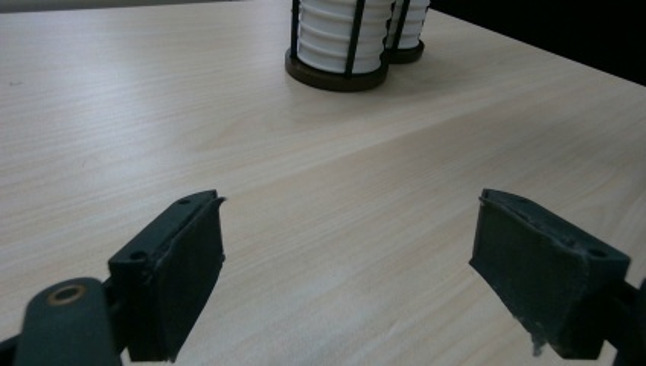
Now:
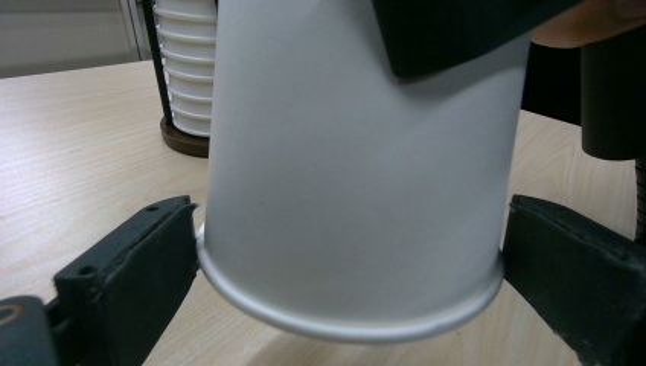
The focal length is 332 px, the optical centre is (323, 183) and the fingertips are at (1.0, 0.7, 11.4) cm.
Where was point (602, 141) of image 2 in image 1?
out of view
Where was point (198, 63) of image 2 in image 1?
[335, 2]
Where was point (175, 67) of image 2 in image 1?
[310, 3]
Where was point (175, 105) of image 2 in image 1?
[303, 39]
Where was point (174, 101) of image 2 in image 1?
[302, 34]
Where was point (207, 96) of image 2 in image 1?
[341, 34]
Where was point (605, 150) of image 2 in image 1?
out of view
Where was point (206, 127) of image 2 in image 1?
[332, 63]
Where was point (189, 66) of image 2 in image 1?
[324, 3]
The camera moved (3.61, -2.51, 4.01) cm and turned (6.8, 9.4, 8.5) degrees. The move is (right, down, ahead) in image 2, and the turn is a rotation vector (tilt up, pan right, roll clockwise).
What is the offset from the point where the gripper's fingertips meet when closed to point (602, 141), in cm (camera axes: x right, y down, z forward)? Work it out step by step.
Match in image 1: out of view, so can't triangulate
Estimated depth ≈ 13.0 cm
Right of the camera ≈ 11.1 cm
Down from the camera ≈ -1.7 cm
Offset = (right, down, depth) − fingertips = (11.1, -1.7, 13.0) − (1.0, 0.7, 11.4) = (10.1, -2.4, 1.6) cm
If I closed now, would that point be between the fingertips? no
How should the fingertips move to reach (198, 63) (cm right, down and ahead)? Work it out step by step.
Match in image 1: (335, 2)
Lens distortion: small
Without the rotation = (335, 2) rotated by (-6.8, -9.4, -8.5) degrees = (258, 52)
Disparity in x = 258 − 198 = 60 px
Pixels from centre = 258 − 323 = -65 px
Depth = (focal length × move right − pixels from centre × move ahead) / disparity = (332 × 3.61 − (-65) × 4.01) / 60 = (1198.52 − (-260.65)) / 60 = 1459.17 / 60 = 24.3 cm
Right of the camera = (x − centre x) × depth / focal length = (198 − 323) × 24.3 / 332 = -9.1 cm
Down from the camera = (y − centre y) × depth / focal length = (63 − 183) × 24.3 / 332 = -8.8 cm
Offset = (right, down, depth) − fingertips = (-9.1, -8.8, 24.3) − (1.0, 0.7, 11.4) = (-10.1, -9.5, 12.9) cm
If I closed now, would that point be between the fingertips? no
